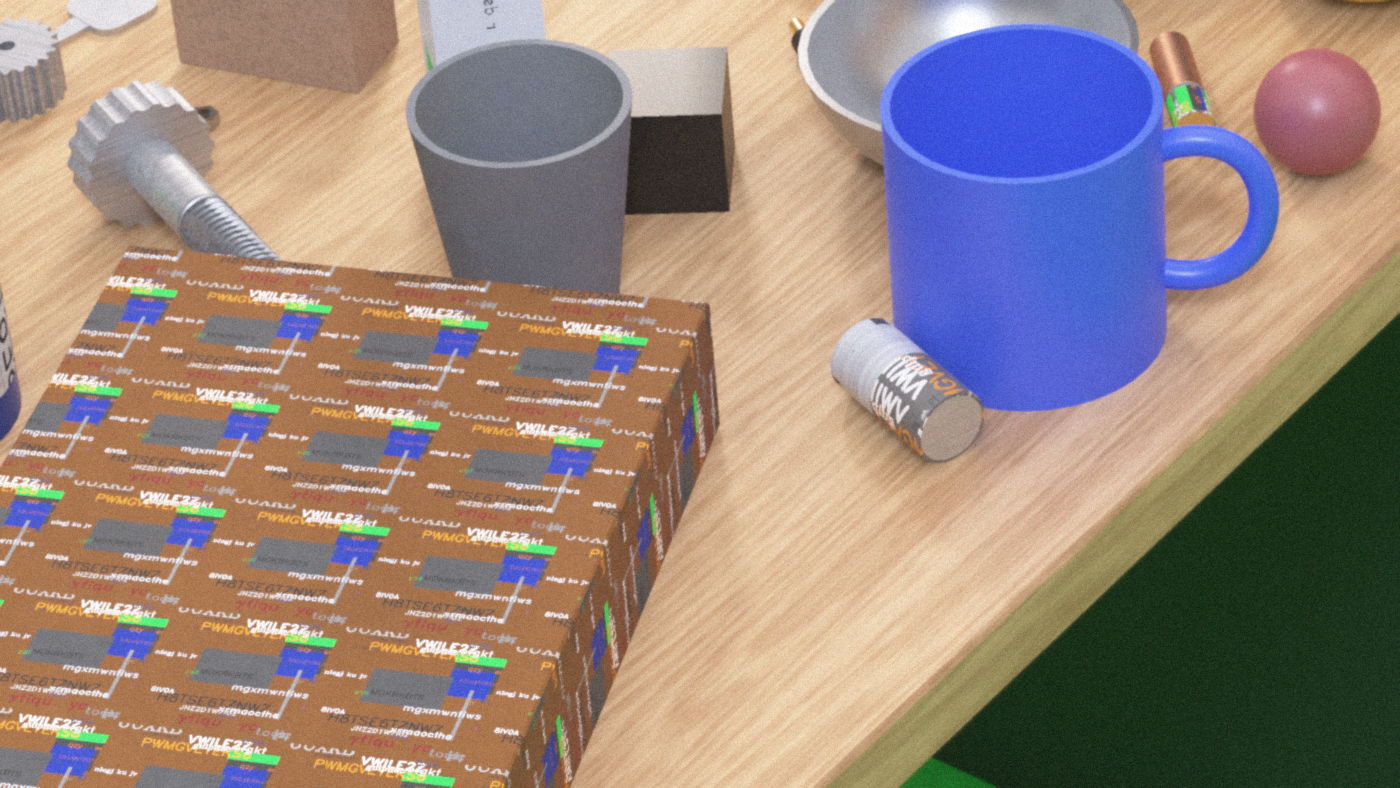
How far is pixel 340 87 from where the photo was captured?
5.983 feet

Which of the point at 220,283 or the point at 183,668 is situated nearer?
the point at 183,668

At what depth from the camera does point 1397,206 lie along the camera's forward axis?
172.6 centimetres

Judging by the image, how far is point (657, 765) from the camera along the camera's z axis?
1528mm

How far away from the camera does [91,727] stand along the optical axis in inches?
58.38

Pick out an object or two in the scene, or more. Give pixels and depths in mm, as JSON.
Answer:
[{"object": "cup", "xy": [527, 162], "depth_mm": 1635}, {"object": "ball", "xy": [1317, 111], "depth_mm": 1714}]

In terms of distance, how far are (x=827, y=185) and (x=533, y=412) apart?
8.31 inches

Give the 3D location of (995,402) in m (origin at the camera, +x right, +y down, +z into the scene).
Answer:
(0.095, 0.003, 1.651)

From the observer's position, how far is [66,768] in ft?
4.821

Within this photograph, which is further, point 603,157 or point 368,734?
point 603,157

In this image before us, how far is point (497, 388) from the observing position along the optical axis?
1.598 m

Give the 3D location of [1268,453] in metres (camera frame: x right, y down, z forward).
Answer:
(0.251, 0.026, 2.268)

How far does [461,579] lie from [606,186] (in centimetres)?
18.5

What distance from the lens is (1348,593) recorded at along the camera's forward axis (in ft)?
7.490

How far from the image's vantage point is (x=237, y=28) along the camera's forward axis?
5.990 ft

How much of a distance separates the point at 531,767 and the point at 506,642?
42mm

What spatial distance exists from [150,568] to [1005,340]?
0.942 ft
